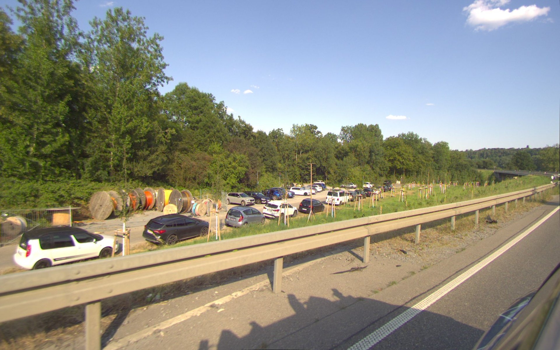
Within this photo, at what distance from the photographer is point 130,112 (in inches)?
1162

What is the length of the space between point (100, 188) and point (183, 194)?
24.9 ft

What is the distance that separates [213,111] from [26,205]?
35.0 metres

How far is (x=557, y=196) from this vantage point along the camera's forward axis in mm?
18173

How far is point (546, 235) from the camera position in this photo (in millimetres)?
7014

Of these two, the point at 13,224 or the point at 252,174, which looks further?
the point at 252,174

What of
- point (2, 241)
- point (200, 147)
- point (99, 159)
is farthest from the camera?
point (200, 147)

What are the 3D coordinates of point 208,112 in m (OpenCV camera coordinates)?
(-11.39, -9.52, 48.50)

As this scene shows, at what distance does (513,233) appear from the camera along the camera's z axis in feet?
23.8

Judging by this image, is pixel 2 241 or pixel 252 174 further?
pixel 252 174

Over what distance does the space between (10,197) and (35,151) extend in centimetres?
617

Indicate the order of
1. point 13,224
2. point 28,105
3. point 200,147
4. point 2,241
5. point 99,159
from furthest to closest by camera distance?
point 200,147
point 99,159
point 28,105
point 13,224
point 2,241

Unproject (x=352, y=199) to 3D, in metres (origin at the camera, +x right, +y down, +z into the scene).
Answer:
(11.97, 4.28, 45.73)

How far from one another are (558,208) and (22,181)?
3559 centimetres

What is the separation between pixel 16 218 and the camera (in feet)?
60.5

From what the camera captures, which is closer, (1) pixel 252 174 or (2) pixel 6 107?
(2) pixel 6 107

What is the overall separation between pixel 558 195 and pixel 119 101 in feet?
117

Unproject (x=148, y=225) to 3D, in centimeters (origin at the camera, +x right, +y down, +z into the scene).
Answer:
(-762, 308, 1720)

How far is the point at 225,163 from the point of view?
134 feet

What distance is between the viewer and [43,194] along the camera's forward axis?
75.8ft

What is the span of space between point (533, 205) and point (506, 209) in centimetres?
257

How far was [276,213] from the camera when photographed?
85.4ft

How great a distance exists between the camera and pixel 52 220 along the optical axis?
22685mm
